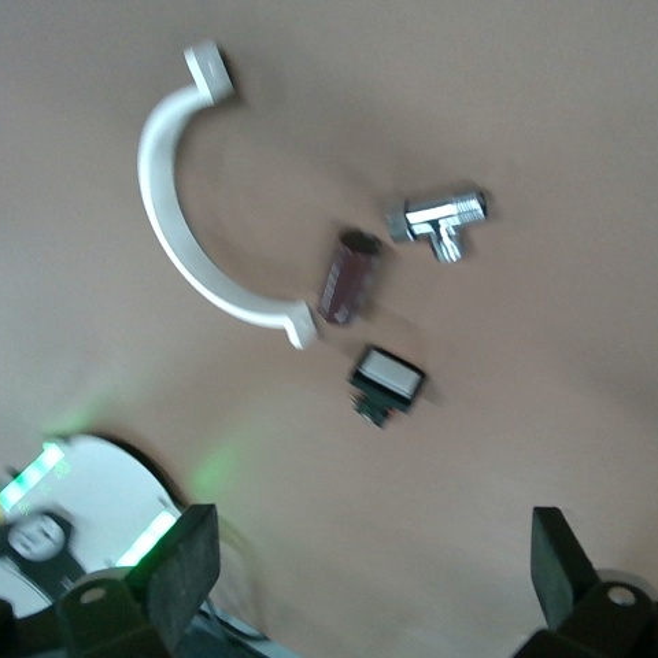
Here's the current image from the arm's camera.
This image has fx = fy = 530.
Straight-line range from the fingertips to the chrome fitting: 194 millimeters.
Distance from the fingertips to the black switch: 214 millimeters.
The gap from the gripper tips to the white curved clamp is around 307 millimeters.
